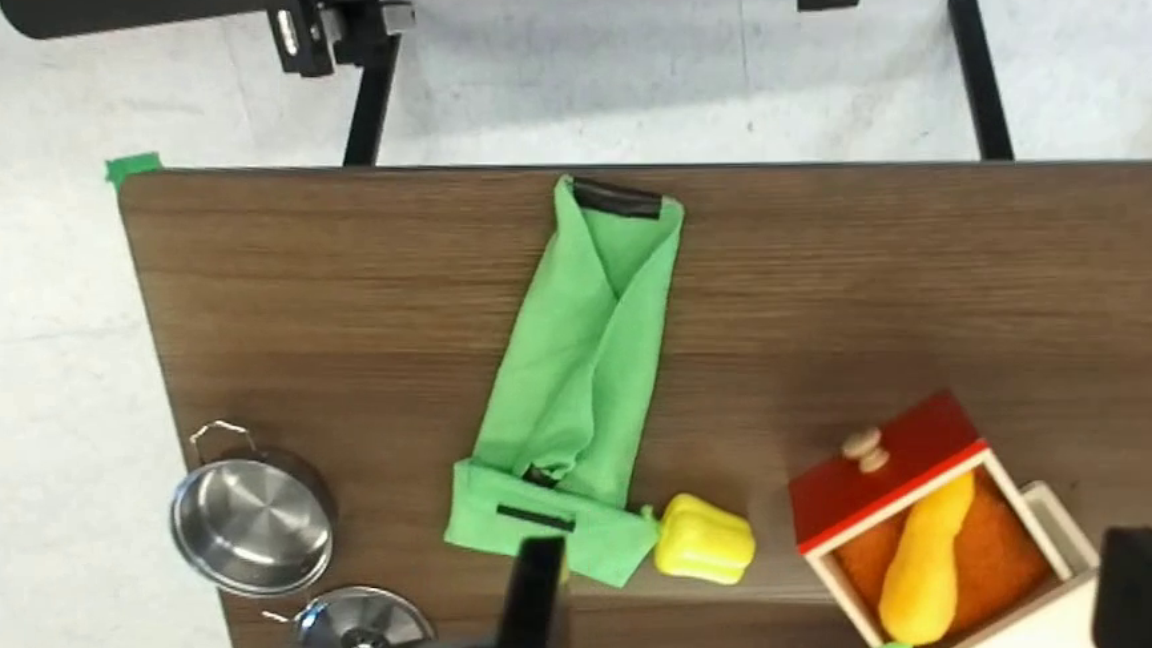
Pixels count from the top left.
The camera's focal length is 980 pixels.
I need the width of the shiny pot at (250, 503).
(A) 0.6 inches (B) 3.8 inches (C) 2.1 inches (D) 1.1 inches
(B)
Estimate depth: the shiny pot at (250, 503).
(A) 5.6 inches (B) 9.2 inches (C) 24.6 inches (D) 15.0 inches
(C)
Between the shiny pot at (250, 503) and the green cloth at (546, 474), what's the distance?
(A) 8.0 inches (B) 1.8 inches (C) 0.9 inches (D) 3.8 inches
(A)
